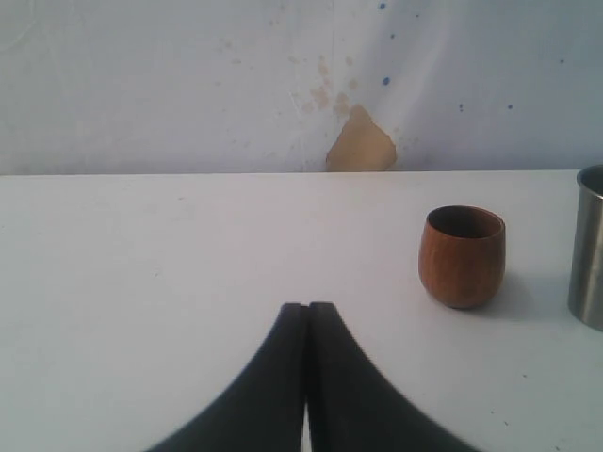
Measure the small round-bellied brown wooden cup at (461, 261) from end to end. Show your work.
Real size ≈ 9.1 cm
Edge pixels: (461, 206), (461, 308)
Size in pixels = 308 − 206 = 102 px
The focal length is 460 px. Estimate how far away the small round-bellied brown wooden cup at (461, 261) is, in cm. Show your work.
Distance from the camera = focal length × real size / size in pixels = 460 × 9.1 / 102 = 41.0 cm
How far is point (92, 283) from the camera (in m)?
0.476
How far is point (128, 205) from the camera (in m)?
0.628
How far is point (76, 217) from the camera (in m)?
0.603
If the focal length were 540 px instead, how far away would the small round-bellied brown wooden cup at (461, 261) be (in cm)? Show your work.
Distance from the camera = focal length × real size / size in pixels = 540 × 9.1 / 102 = 48.2 cm
